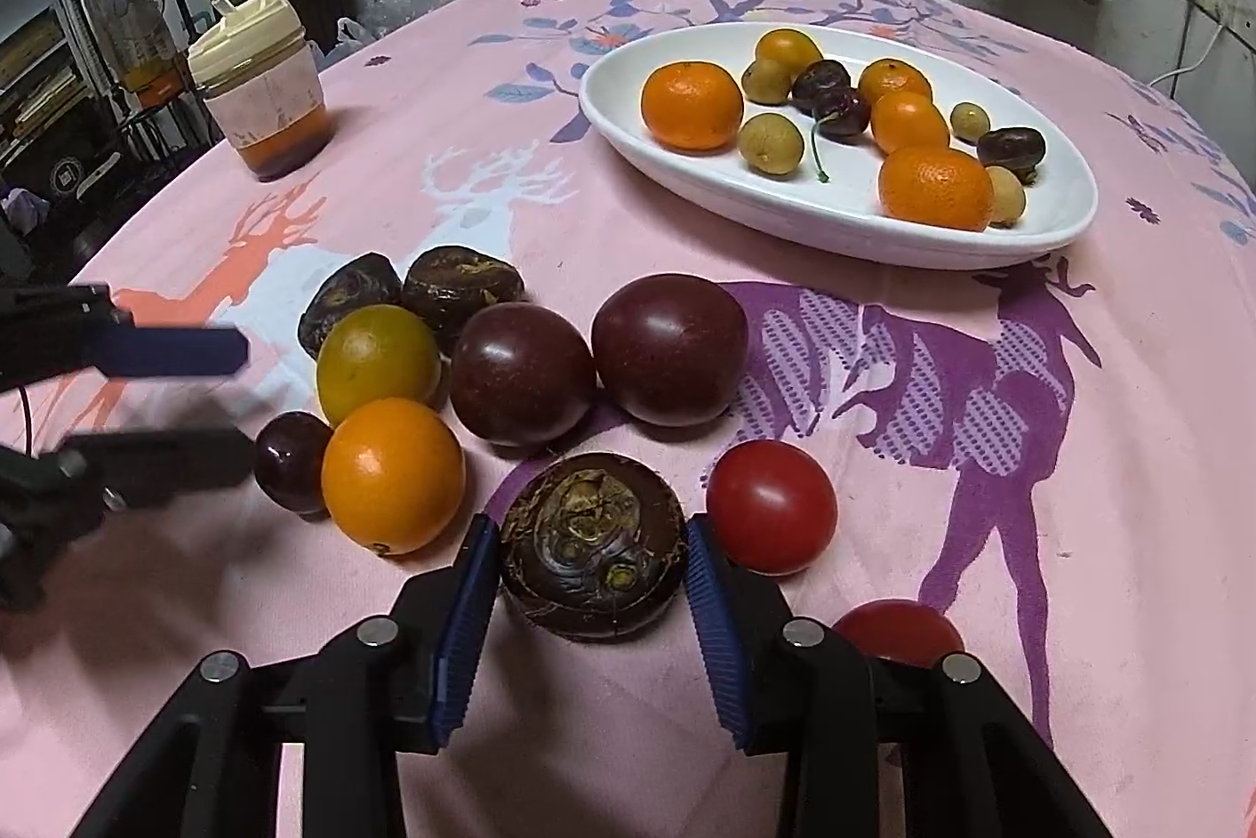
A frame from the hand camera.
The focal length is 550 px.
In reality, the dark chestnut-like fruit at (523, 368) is 3.7 cm wide.
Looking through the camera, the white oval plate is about 14.0 cm away.
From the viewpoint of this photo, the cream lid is 23.0 cm away.
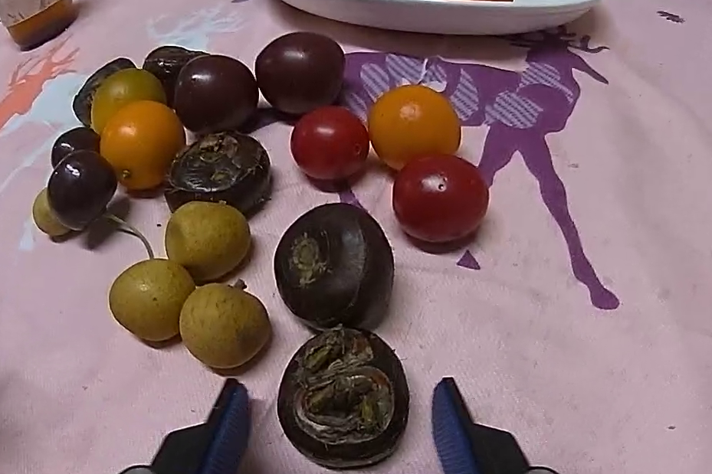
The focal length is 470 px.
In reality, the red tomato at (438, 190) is 3.1 cm wide.
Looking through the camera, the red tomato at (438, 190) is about 14.6 cm away.
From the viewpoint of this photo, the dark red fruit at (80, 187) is 15.3 cm away.
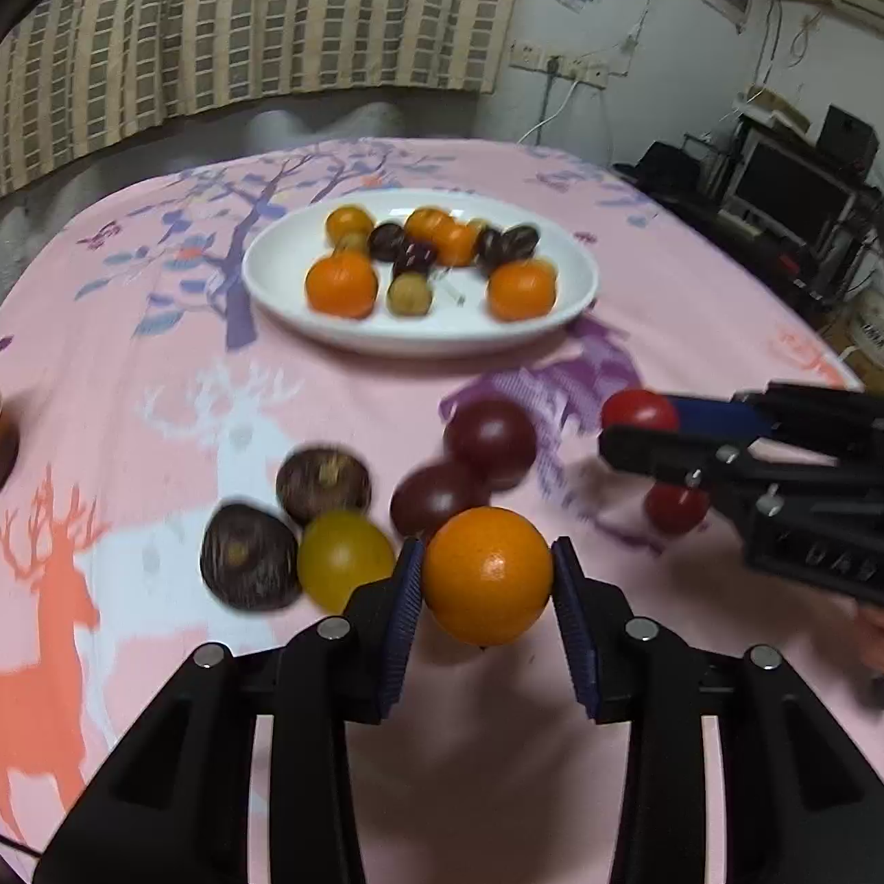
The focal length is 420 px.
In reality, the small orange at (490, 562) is 3.7 cm wide.
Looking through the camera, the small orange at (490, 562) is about 10.0 cm away.
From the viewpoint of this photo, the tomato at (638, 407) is 15.0 cm away.
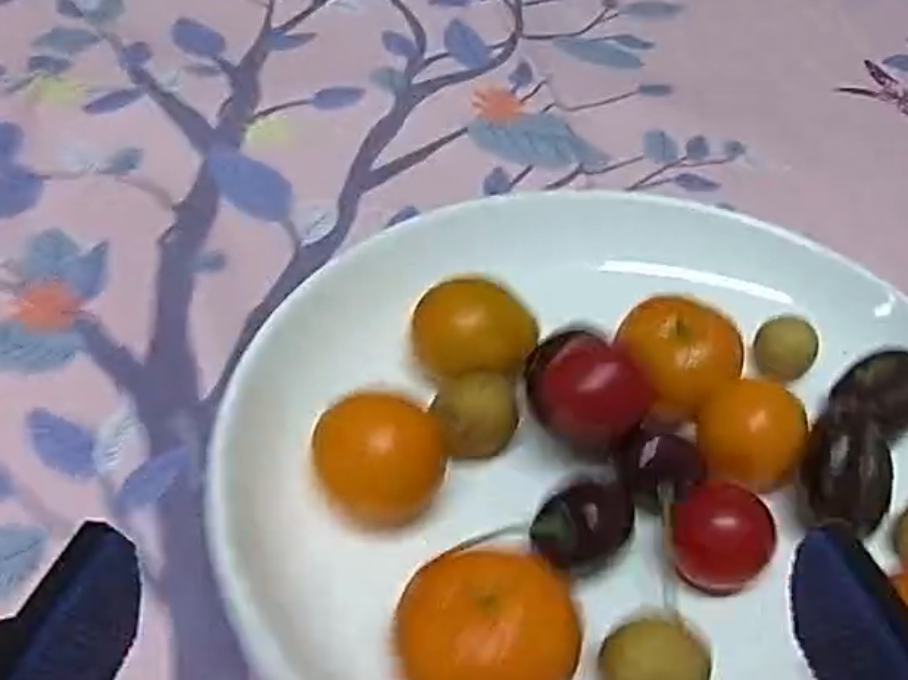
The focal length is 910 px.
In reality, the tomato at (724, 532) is 2.9 cm wide.
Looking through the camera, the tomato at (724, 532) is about 22.9 cm away.
